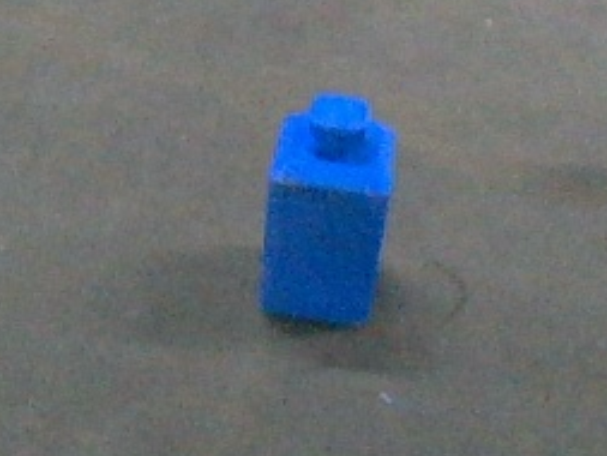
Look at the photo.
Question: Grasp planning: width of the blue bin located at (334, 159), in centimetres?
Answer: The estimated width of the blue bin located at (334, 159) is 4.3 cm.

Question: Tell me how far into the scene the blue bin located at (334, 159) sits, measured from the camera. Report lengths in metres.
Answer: The camera sees the blue bin located at (334, 159) at a depth of 0.370 m.

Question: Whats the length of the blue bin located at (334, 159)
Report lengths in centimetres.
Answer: Measured along its longest side, the blue bin located at (334, 159) is about 9.4 cm.

